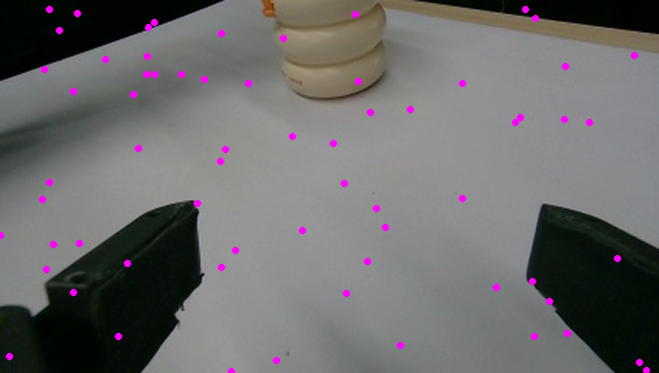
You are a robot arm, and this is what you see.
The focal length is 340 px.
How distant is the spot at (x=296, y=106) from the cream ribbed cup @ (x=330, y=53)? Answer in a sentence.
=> My estimate is 6.0 cm.
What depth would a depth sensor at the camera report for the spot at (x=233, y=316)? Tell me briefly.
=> Around 17.6 cm.
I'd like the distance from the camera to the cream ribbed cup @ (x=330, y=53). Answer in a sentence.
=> I'd estimate 27.8 cm.
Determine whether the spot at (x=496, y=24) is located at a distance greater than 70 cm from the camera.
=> no
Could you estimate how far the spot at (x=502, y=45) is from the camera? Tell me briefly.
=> Roughly 33.9 cm.
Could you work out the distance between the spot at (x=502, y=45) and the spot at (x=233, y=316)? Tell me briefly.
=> About 34.9 cm.
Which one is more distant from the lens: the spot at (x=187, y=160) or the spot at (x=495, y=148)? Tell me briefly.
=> The spot at (x=187, y=160).
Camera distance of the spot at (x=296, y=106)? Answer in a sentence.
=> Its depth is about 31.5 cm.
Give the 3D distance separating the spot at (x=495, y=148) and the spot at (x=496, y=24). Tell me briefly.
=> 26.1 cm or so.
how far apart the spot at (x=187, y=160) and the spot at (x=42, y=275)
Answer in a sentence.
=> I get 12.2 cm.
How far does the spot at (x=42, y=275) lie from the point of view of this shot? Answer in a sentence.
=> Its depth is about 21.6 cm.
